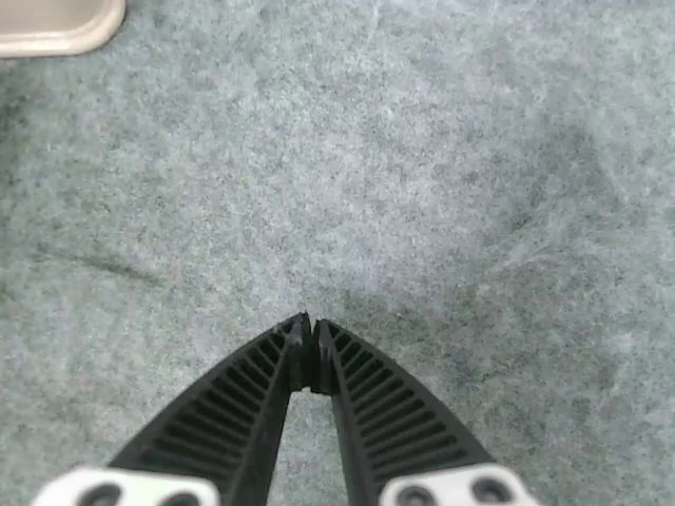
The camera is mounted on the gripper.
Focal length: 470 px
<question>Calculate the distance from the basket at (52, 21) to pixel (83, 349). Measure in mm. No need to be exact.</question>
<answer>109</answer>
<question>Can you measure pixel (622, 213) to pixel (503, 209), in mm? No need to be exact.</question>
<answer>42</answer>
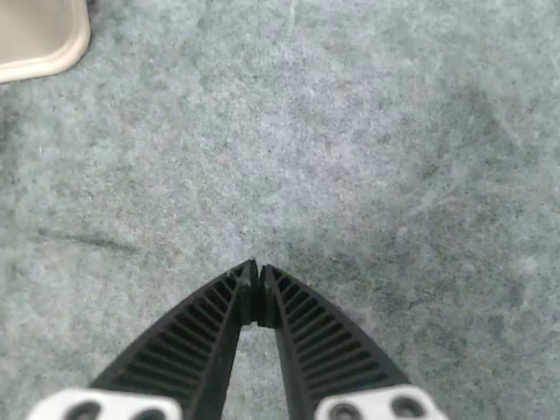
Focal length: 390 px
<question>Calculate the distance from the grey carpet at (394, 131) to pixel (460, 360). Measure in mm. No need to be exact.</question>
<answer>92</answer>
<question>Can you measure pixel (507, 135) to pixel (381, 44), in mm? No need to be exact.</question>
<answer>65</answer>
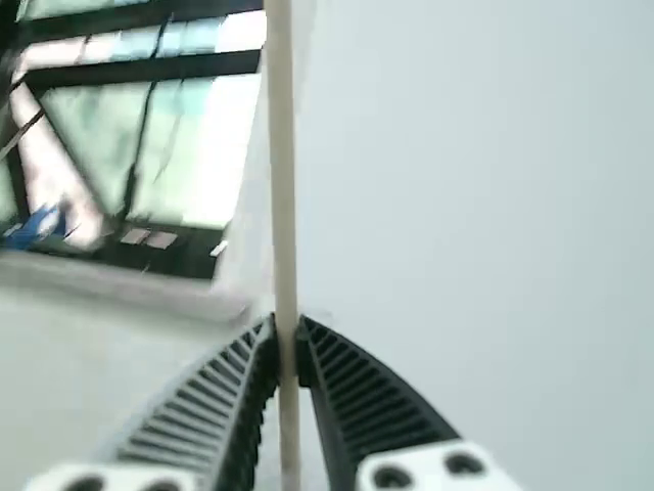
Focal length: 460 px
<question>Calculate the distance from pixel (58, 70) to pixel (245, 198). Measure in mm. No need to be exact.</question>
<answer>524</answer>
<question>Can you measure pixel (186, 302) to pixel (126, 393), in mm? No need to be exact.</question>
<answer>154</answer>
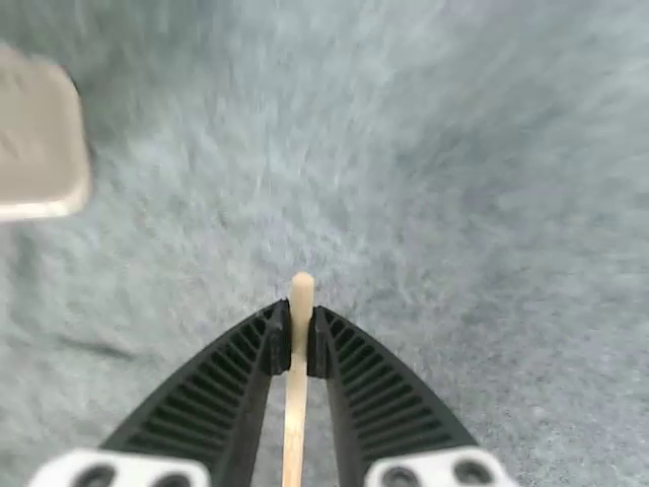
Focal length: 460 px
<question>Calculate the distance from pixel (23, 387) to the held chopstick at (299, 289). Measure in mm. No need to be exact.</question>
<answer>209</answer>
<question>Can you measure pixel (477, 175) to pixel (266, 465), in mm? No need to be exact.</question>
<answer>204</answer>
